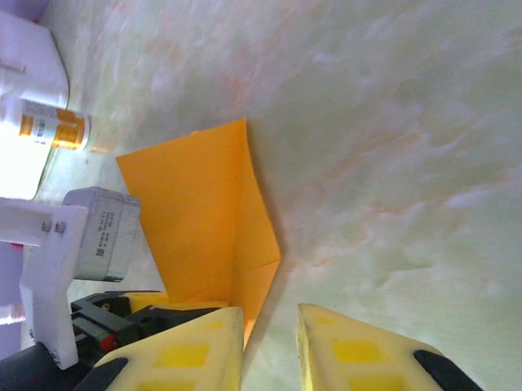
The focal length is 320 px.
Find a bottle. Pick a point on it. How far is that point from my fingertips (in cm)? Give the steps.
Where the fingertips would meet: pixel (269, 320), depth ≈ 9.3 cm
Bottle: pixel (46, 125), depth ≈ 37.2 cm
Ahead = object depth - fingertip depth = 37.2 - 9.3 = 27.9 cm
Right of the fingertips ≈ -25.9 cm
Down from the fingertips ≈ -12.0 cm
Total distance = √(ahead² + right² + down²) = √(27.9² + (-25.9)² + (-12.0)²) = 39.9 cm
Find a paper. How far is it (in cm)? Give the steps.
Pixel: (205, 220)
Opposite edges: (154, 258), (270, 221)
Size in the image = √((270 - 154)² + (258 - 221)²) = 122 px
Physical size ≈ 7.6 cm
Depth = focal length × physical size / size in the image = 320 × 7.6 / 122 = 19.9 cm
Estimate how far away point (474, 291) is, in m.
0.129
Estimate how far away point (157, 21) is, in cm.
31.1
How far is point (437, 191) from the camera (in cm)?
14.0
